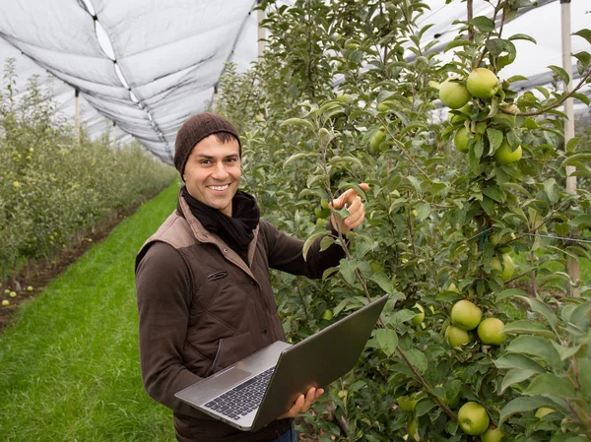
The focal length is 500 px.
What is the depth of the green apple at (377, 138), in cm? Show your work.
Edge pixels: (384, 127), (371, 148)
Actual span ≈ 8.9 cm
Apparent span = √((384 - 371)² + (148 - 127)²) = 25 px
Distance from the camera = focal length × actual span / apparent span = 500 × 8.9 / 25 = 178.0 cm
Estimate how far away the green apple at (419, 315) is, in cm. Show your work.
Edge pixels: (419, 303), (415, 326)
Actual span ≈ 8.2 cm
Apparent span = √((419 - 415)² + (326 - 303)²) = 23 px
Distance from the camera = focal length × actual span / apparent span = 500 × 8.2 / 23 = 178.3 cm
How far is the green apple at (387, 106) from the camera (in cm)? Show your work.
Edge pixels: (377, 109), (395, 102)
Actual span ≈ 6.7 cm
Apparent span = √((395 - 377)² + (109 - 102)²) = 19 px
Distance from the camera = focal length × actual span / apparent span = 500 × 6.7 / 19 = 176.3 cm
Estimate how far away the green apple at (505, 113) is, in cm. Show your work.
Edge pixels: (494, 119), (519, 109)
Actual span ≈ 6.9 cm
Apparent span = √((519 - 494)² + (119 - 109)²) = 27 px
Distance from the camera = focal length × actual span / apparent span = 500 × 6.9 / 27 = 127.8 cm
